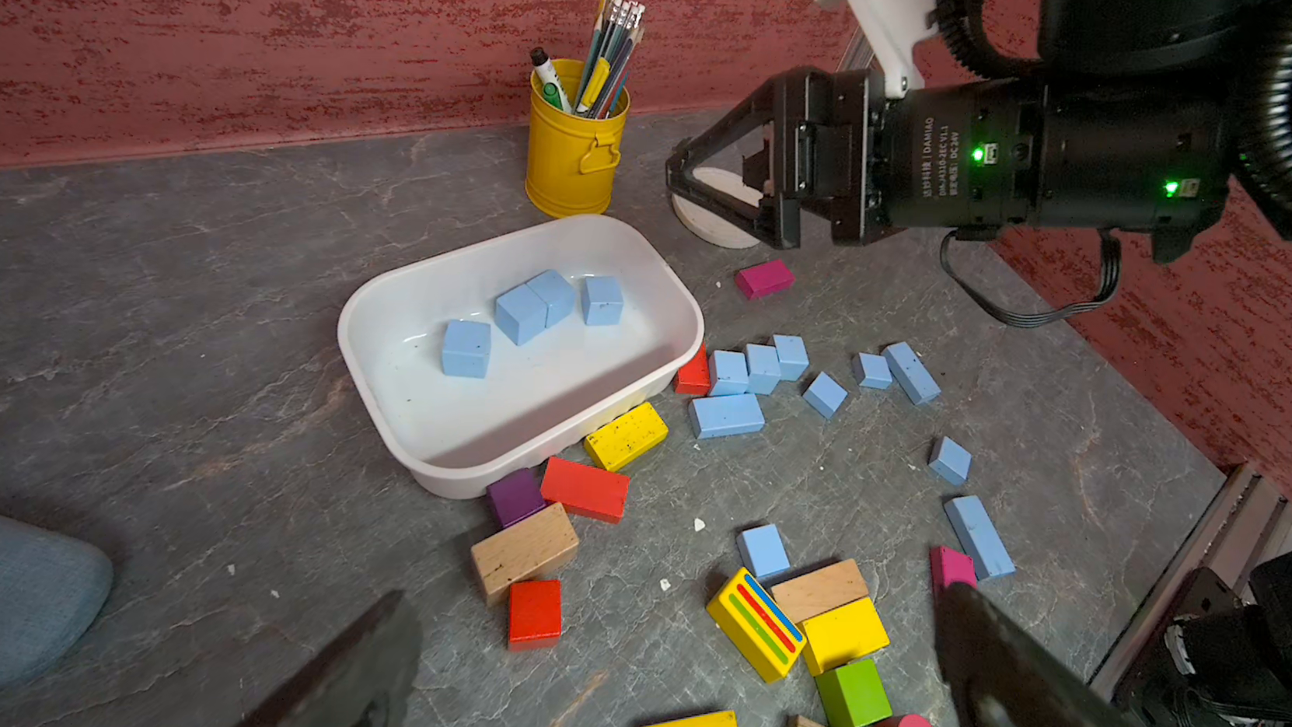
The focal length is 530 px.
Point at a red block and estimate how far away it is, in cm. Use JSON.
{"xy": [588, 488], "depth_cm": 37.2}
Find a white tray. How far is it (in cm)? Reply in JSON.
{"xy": [463, 430], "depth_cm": 38.6}
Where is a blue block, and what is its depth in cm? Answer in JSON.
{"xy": [982, 543], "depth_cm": 43.4}
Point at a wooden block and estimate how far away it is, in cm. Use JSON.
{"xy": [531, 550], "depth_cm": 32.5}
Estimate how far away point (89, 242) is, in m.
0.395
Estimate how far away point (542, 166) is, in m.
0.511
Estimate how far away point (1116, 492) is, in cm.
53.2
